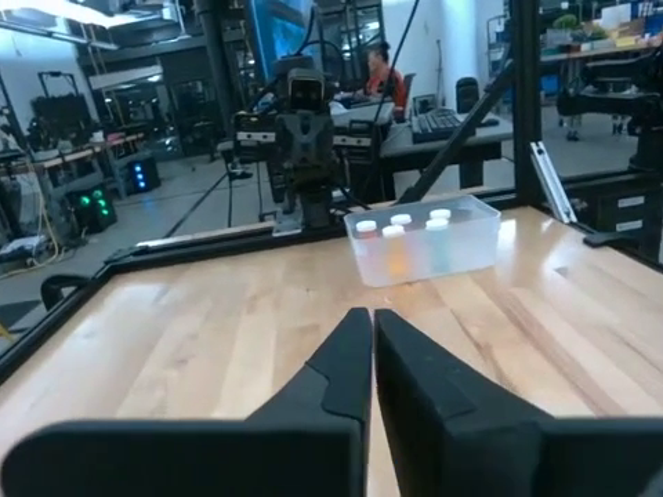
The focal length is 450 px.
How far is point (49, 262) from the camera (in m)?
3.766
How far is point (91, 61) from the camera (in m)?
4.647
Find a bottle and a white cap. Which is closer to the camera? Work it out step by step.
Bottle: pixel (437, 225), depth: about 53.1 cm
White cap: pixel (401, 220), depth: about 59.2 cm
Comparison: 53.1 < 59.2
Answer: bottle
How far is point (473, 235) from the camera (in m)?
0.535
